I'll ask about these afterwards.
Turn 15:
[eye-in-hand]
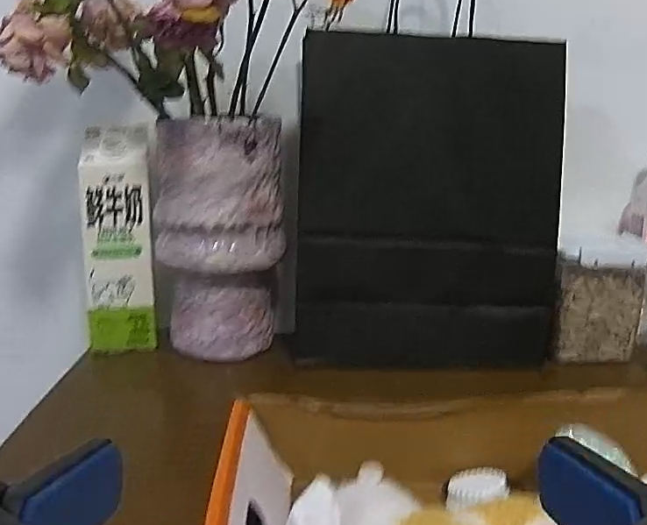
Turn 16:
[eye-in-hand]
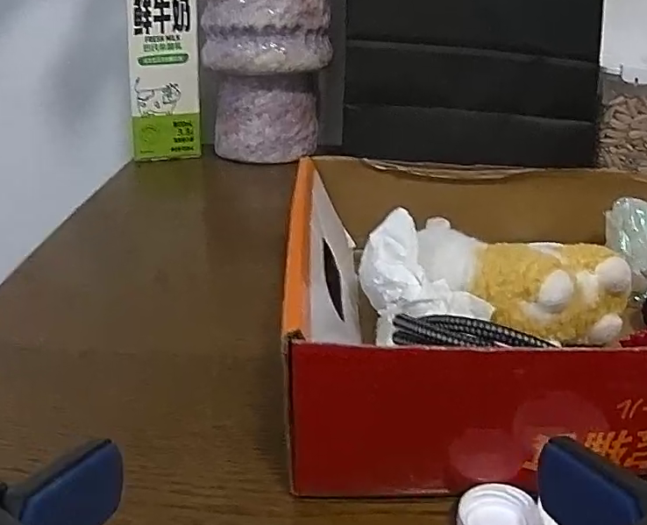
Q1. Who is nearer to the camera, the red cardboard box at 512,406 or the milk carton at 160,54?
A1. the red cardboard box

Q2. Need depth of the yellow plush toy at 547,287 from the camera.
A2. approximately 28.7 cm

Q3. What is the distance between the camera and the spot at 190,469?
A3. approximately 25.4 cm

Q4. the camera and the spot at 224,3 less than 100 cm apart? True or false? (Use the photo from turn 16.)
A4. true

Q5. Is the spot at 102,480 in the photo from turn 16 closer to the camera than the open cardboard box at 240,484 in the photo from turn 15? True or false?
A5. true

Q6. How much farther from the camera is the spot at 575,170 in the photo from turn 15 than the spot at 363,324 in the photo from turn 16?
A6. 35.7 cm

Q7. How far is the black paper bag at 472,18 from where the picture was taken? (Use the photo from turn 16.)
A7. approximately 59.4 cm

